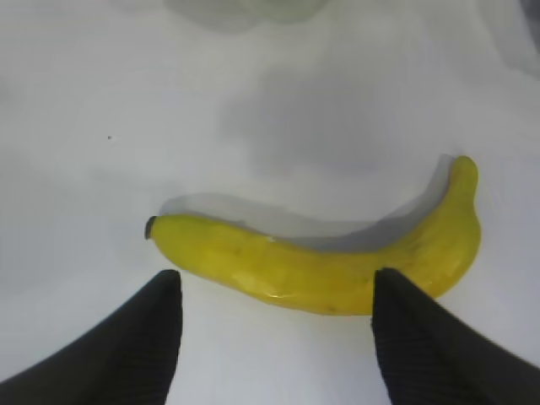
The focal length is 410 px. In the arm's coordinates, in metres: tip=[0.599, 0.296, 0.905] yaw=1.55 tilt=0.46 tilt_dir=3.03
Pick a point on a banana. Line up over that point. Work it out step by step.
Banana: pixel (321, 270)
Spot straight below the gripper: (266, 265)
Gap right in the image ~ 0.029 m
Gap up in the image ~ -0.002 m
Image right, in the arm's axes = (cos(yaw), sin(yaw)) = (cos(1.55), sin(1.55)) = (0.021, 1.000)
Image up, in the arm's axes = (-sin(yaw), cos(yaw)) = (-1.000, 0.021)
Move = gap right * image right + gap up * image up = 0.029 * (0.021, 1.000) + (-0.002) * (-1.000, 0.021) = (0.003, 0.029) m
Goal = tip + move = (0.599, 0.296) + (0.003, 0.029) = (0.602, 0.325) m
Length of the move = sqrt(0.003**2 + 0.029**2) = 0.029 m
Lined up already (within 0.02 m)? 0.029 >= 0.02, so no
